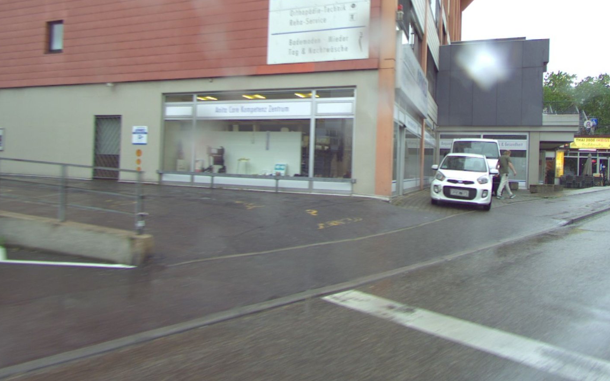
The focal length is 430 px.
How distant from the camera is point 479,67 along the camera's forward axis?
23568 mm

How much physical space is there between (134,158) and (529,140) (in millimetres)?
20116

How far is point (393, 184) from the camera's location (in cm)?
1142

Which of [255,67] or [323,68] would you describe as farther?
[255,67]

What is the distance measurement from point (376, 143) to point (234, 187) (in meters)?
4.51

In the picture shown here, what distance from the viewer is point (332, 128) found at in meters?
19.5

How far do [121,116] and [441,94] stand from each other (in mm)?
17500

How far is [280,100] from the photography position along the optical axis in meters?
12.3

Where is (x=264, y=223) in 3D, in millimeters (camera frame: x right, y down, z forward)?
(-763, 599, 8276)

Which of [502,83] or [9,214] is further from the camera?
[502,83]

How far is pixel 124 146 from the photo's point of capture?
569 inches

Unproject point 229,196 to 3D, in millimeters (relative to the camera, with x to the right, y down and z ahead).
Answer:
(-1887, 145, 10722)

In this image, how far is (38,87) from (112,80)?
3716mm

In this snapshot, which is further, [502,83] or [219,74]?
[502,83]

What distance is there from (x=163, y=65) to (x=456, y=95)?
16893 mm

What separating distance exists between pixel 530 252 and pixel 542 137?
19.7 ft

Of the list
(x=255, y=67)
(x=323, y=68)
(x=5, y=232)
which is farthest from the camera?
(x=255, y=67)

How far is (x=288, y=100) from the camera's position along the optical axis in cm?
1223

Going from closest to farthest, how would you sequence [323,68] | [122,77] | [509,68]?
[323,68] < [122,77] < [509,68]

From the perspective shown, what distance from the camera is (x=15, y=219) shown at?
6857 millimetres

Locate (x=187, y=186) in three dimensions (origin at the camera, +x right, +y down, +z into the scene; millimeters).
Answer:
(-3651, -118, 13397)

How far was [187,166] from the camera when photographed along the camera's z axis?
47.5ft

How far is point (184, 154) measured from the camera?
1471 cm
